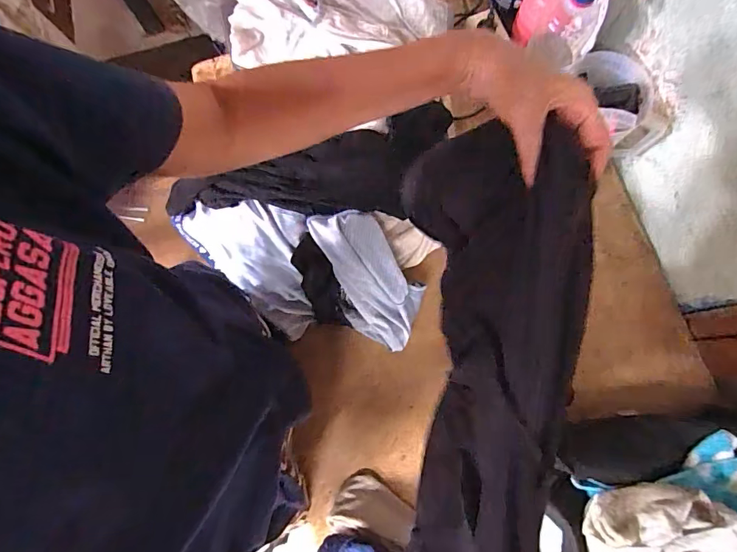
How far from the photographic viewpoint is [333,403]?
715mm

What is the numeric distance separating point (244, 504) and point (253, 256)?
381mm

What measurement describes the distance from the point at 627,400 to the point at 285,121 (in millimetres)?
645

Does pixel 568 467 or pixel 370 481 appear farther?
pixel 370 481

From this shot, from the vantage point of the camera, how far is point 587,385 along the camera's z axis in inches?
27.19

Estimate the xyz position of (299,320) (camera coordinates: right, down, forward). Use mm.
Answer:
(-107, 69, 695)

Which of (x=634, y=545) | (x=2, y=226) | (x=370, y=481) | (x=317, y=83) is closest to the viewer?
(x=2, y=226)

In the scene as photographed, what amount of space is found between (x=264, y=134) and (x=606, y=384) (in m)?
0.626

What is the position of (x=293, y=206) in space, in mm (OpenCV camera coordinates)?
(-104, -97, 622)

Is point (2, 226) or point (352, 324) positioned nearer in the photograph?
point (2, 226)

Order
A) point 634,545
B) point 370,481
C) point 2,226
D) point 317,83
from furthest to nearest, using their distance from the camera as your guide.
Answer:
point 370,481, point 634,545, point 317,83, point 2,226

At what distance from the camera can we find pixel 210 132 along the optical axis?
351 millimetres

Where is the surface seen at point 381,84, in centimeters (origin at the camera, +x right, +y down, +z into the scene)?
(1.0, -14.8, 34.5)

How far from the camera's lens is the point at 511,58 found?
1.019 feet

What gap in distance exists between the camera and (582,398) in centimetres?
68.2

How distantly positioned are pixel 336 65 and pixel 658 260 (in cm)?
65.3

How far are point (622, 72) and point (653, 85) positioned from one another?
0.047 metres

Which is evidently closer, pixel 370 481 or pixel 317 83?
pixel 317 83

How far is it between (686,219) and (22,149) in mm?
768

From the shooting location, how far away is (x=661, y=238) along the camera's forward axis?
72.1cm

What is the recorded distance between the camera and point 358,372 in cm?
72.6

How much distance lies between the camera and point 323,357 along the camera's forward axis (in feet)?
2.398

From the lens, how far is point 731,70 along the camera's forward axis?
526 millimetres
